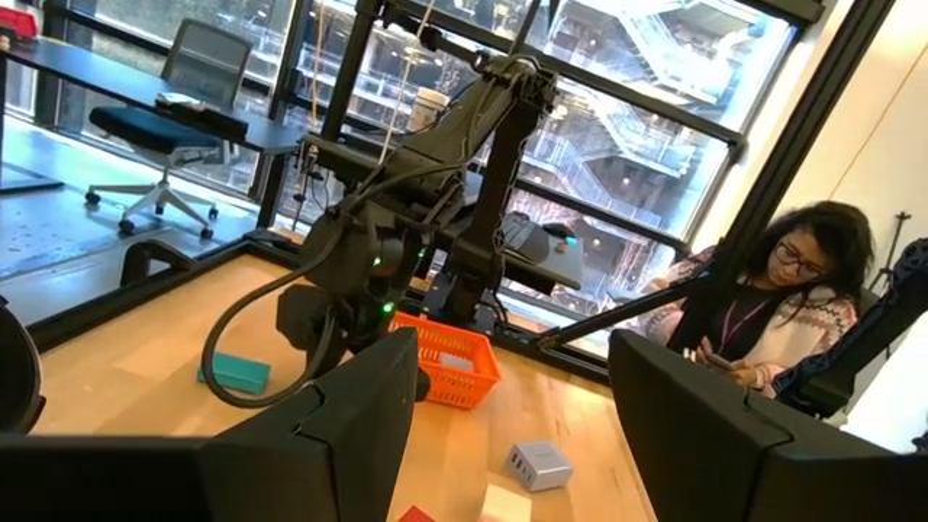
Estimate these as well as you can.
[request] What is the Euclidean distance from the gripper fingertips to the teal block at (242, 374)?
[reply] 449 millimeters
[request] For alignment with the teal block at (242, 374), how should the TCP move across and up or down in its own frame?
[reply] 242 millimeters to the left, 212 millimeters down
